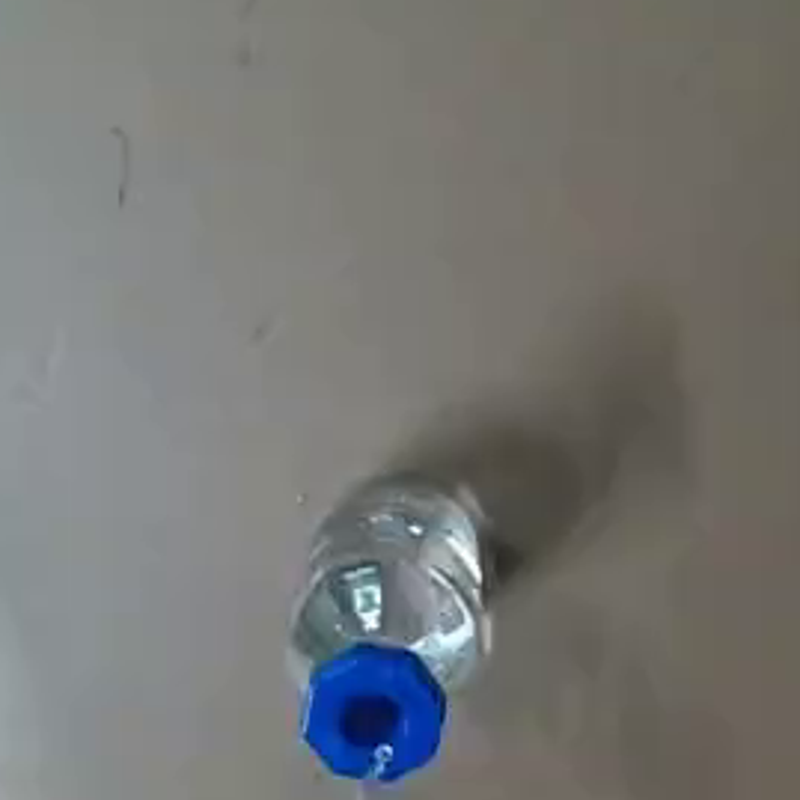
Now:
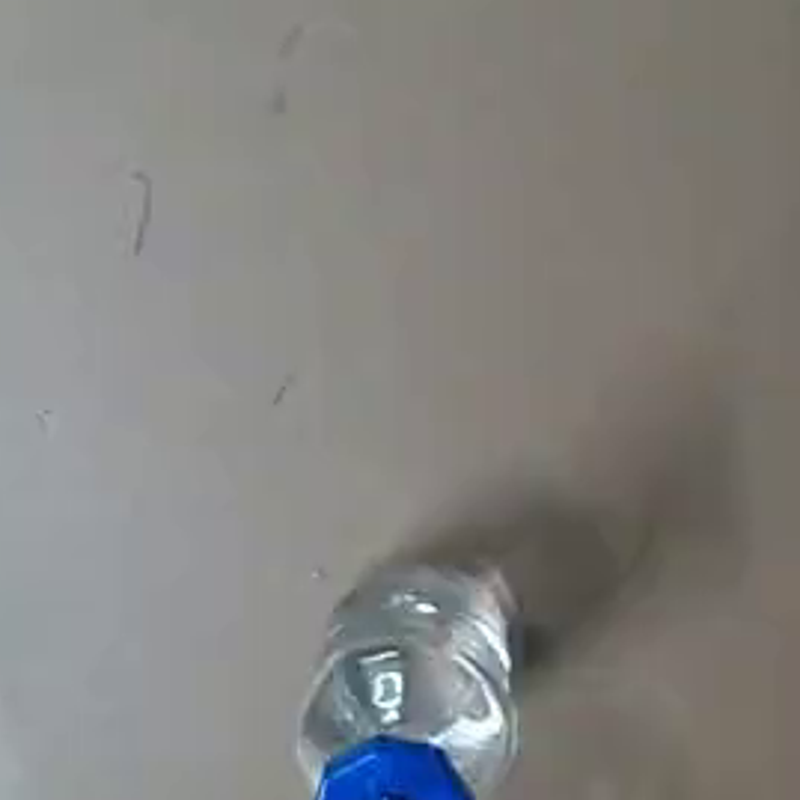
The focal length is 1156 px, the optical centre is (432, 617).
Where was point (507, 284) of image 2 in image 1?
[465, 222]
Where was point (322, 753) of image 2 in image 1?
[309, 660]
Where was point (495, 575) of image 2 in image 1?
[465, 494]
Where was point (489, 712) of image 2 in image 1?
[462, 620]
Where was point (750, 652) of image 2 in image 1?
[704, 560]
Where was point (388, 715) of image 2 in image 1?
[368, 623]
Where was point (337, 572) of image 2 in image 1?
[318, 498]
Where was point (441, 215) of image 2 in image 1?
[401, 159]
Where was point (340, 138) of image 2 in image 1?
[303, 89]
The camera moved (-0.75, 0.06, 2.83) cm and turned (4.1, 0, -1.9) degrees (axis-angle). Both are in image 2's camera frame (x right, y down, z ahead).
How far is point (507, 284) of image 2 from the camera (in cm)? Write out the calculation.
Match in image 1: (465, 222)
Lens distortion: small
With the camera's turn undone = (465, 222) rotated by (-4.1, 0, 1.9) degrees = (476, 314)
Shift in x = 476 - 507 = -31 px
Pixels from centre = 476 - 432 = 44 px
Depth = (focal length × move right - pixels from centre × move ahead) / shift = (1156 × (-0.75) - 44 × 2.83) / (-31) = (-867 - 124.52) / (-31) = -991.52 / (-31) = 32.0 cm
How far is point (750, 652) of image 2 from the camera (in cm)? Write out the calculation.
Match in image 1: (704, 560)
Lens distortion: small
With the camera's turn undone = (704, 560) rotated by (-4.1, 0, 1.9) degrees = (704, 652)
Shift in x = 704 - 750 = -46 px
Pixels from centre = 704 - 432 = 272 px
Depth = (focal length × move right - pixels from centre × move ahead) / shift = (1156 × (-0.75) - 272 × 2.83) / (-46) = (-867 - 769.76) / (-46) = -1636.76 / (-46) = 35.6 cm
